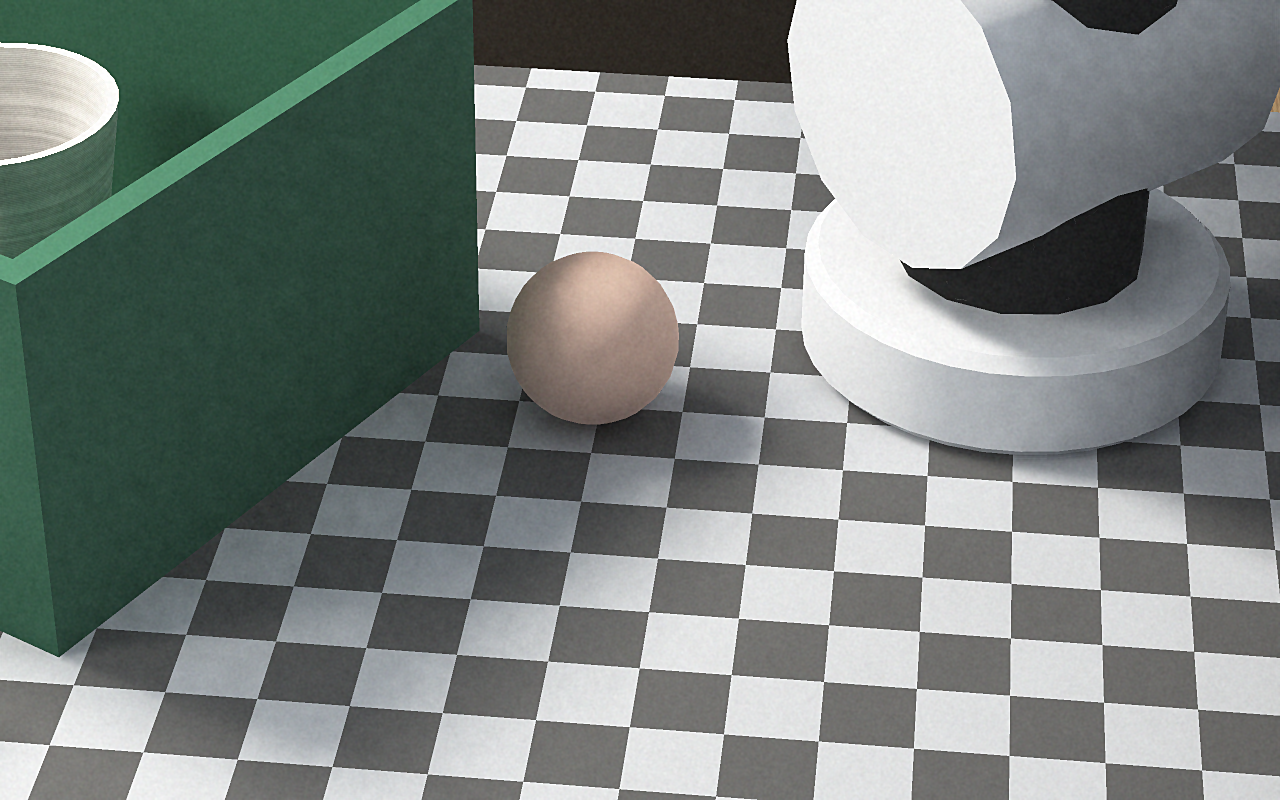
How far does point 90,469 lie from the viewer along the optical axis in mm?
850

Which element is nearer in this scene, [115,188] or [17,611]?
[17,611]

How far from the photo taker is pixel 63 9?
3.373 feet

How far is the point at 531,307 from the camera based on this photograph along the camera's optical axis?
3.074 feet

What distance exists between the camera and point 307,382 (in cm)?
92.8

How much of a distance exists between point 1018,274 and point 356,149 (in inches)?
7.90

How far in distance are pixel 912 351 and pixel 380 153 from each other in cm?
16.8

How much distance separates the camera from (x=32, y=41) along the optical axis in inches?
41.10

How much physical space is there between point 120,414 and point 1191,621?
30.2cm

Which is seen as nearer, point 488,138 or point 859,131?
point 859,131

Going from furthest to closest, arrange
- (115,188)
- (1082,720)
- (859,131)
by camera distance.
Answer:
(115,188)
(859,131)
(1082,720)

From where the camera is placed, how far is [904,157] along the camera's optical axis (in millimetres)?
923

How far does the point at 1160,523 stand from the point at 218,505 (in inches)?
10.79

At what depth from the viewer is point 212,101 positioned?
1.01m

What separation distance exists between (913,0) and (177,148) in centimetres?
26.7

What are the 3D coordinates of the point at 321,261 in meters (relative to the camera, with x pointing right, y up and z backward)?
(-0.092, 0.040, -0.915)

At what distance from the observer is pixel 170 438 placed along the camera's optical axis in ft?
2.88

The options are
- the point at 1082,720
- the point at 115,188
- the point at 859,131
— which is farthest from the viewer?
the point at 115,188

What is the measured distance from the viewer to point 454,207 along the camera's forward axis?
96.9 centimetres

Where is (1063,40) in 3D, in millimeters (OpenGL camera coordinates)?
(119, 101, -888)

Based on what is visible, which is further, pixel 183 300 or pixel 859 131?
pixel 859 131

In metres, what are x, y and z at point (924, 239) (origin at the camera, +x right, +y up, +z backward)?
(0.084, 0.047, -0.928)

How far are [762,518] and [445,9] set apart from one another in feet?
0.58
